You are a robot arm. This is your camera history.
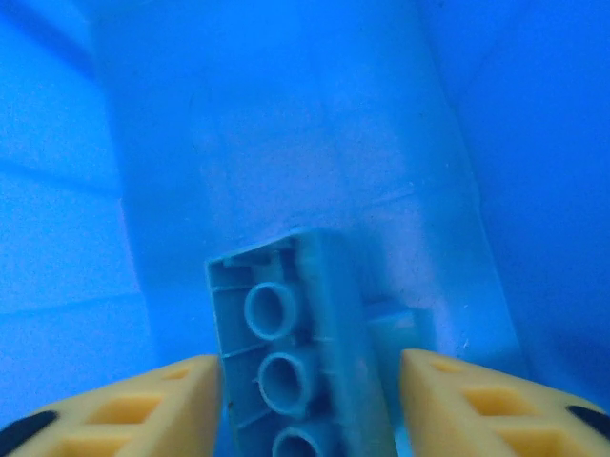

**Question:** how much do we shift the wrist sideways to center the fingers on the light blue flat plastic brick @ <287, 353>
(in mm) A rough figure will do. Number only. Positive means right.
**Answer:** -5

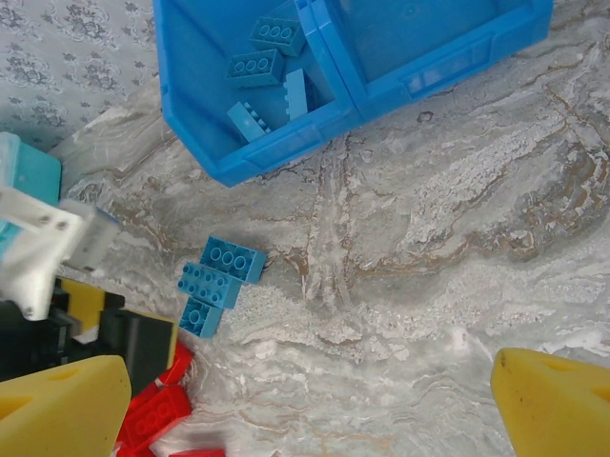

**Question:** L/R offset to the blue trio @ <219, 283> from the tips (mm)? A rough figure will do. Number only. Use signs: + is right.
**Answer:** -85

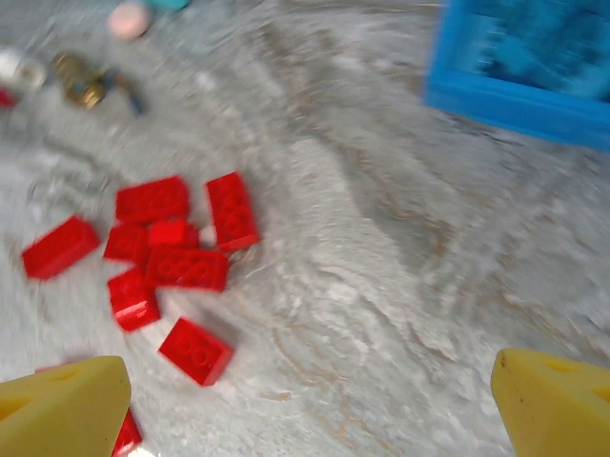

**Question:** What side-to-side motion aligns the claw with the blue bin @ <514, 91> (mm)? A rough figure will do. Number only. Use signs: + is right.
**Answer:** 148

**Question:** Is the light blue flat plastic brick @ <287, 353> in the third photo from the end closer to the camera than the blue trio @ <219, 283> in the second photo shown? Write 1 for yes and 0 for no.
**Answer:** 1

